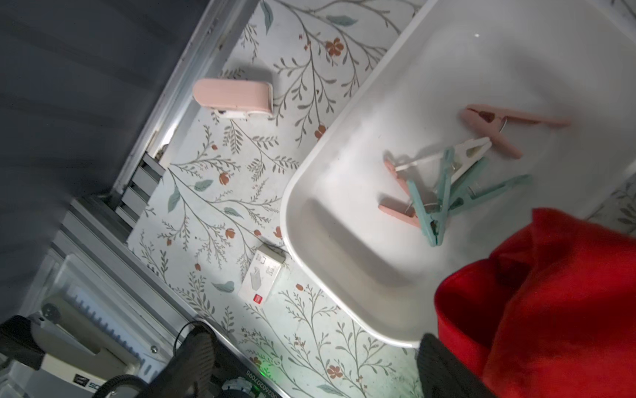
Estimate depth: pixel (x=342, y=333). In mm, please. 261
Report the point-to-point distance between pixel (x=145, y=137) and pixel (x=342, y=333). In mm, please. 313
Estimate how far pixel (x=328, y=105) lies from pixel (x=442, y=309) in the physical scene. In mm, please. 185
